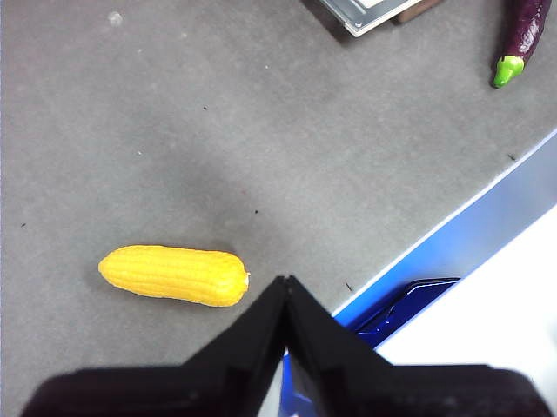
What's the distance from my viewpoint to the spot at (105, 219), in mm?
Approximately 398 millimeters
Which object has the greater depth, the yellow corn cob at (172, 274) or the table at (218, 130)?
The table
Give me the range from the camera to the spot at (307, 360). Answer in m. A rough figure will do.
Approximately 0.08 meters
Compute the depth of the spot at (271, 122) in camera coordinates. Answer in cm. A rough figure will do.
Approximately 43 centimeters
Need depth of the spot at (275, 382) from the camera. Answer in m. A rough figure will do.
Approximately 0.10 meters
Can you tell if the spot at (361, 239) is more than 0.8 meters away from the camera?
No
